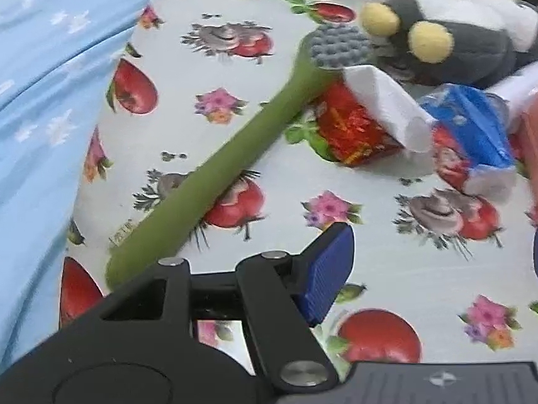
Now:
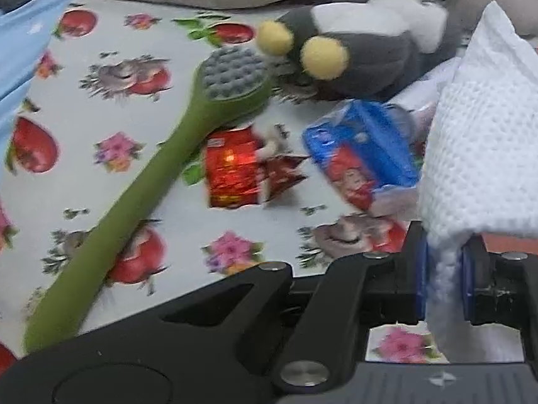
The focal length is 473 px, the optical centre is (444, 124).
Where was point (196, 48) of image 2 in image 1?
[298, 22]
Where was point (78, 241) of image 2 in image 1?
[173, 183]
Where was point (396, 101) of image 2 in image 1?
[493, 91]
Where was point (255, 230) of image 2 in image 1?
[354, 192]
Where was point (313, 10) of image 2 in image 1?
out of view
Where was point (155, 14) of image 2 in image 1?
out of view
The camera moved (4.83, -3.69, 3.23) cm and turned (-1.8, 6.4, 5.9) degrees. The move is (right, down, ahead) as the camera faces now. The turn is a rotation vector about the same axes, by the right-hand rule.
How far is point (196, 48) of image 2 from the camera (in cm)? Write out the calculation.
Match in image 1: (298, 22)
Lens distortion: too large to triangulate
Estimated depth ≈ 58.7 cm
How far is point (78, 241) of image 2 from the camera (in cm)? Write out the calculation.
Match in image 1: (173, 183)
Lens distortion: too large to triangulate
Estimated depth ≈ 32.6 cm
